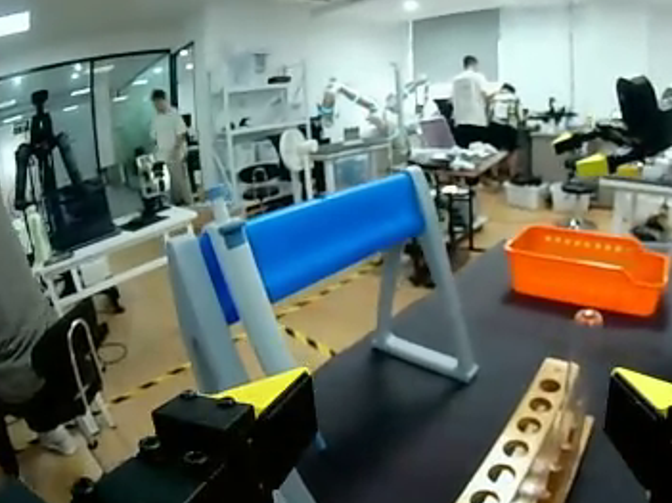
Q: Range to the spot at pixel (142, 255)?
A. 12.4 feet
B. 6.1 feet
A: A
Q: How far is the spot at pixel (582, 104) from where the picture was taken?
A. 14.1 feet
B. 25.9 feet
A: A
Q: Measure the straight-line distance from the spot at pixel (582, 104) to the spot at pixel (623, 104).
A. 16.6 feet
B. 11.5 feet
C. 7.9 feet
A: A
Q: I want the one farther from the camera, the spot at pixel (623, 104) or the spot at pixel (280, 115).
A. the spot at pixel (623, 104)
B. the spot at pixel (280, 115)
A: B
